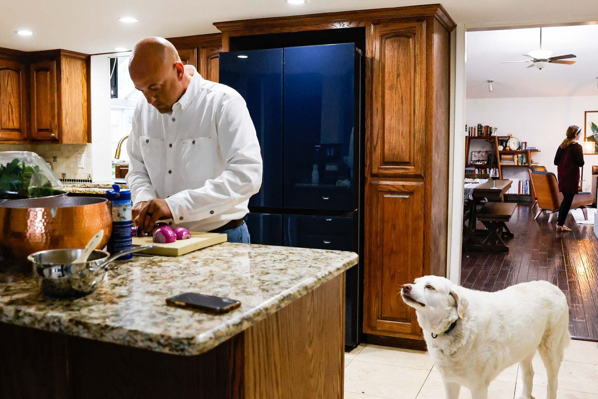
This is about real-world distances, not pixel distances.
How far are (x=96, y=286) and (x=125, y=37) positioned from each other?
3.83 m

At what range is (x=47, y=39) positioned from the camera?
4.69 metres

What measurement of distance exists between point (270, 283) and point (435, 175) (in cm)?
257

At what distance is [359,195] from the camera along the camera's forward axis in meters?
3.72

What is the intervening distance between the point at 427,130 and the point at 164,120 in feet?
5.93

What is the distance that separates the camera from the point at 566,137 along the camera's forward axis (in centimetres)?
872

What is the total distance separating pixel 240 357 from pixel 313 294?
351 mm

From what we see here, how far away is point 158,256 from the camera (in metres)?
1.61

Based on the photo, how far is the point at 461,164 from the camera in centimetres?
393

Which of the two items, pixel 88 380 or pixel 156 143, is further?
pixel 156 143

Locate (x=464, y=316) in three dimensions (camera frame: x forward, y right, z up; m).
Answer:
(2.25, 0.64, -0.46)

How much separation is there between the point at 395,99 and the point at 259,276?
2.54 m

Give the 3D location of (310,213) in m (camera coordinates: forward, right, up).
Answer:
(3.70, 0.08, -0.09)

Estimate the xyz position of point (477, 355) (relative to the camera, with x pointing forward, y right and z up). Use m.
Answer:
(2.28, 0.71, -0.62)

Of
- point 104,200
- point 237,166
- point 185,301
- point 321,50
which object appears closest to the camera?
point 185,301

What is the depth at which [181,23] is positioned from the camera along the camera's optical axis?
4097 mm

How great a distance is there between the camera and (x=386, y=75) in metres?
3.65

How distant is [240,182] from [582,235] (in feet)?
24.0

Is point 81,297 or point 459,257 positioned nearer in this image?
point 81,297

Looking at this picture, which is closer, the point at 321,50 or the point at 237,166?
the point at 237,166

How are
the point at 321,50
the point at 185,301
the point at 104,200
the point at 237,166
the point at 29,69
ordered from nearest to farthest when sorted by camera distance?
the point at 185,301 → the point at 104,200 → the point at 237,166 → the point at 321,50 → the point at 29,69

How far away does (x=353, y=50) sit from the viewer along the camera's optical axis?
3.49 m

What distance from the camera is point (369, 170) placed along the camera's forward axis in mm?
3715
